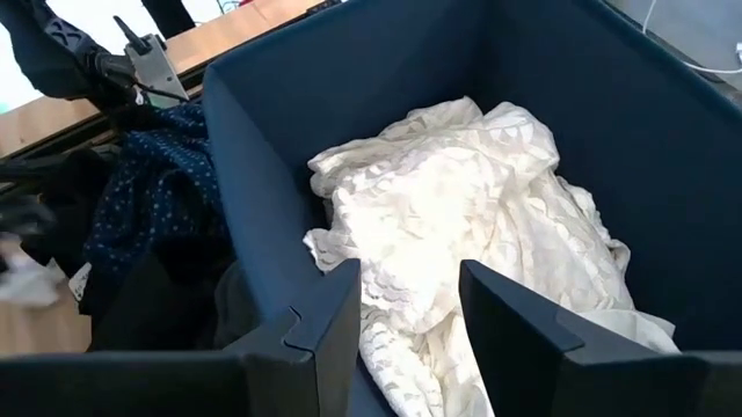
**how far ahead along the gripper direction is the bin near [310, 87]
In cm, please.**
approximately 24.1 cm

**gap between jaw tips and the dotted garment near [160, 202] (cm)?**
approximately 38.0 cm

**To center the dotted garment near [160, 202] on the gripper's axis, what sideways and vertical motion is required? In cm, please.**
24.1 cm left, 7.8 cm down

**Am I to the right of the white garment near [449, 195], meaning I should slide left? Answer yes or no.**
no

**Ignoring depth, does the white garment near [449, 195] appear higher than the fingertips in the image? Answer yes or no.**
yes

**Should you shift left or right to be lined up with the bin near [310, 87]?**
left

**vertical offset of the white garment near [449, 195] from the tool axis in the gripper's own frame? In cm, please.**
4.5 cm down

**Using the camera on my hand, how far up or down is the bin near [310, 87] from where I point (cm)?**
4.1 cm up

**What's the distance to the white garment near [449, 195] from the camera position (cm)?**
approximately 31.9 cm

